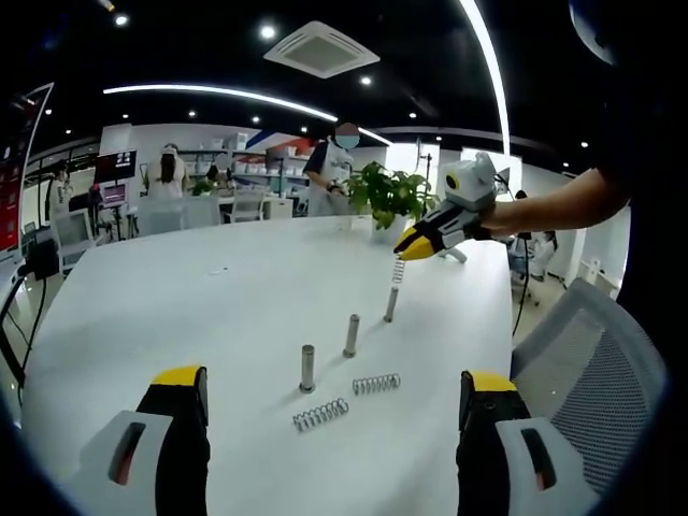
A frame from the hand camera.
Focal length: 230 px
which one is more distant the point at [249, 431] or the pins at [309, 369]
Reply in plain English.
Comparing how far the point at [249, 431] and the pins at [309, 369] are from the camera, the farther is the pins at [309, 369].
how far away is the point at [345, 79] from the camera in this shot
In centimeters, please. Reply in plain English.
The image puts the point at [345, 79] at a depth of 296.5 cm.
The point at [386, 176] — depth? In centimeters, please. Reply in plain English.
The z-distance from the camera to the point at [386, 176] is 85.2 cm.
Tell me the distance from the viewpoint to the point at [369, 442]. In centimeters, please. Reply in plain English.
The range from the camera to the point at [369, 442] is 15.6 cm.
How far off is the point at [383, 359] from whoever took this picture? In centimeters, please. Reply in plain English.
The estimated depth of the point at [383, 359] from the camera is 26.9 cm.
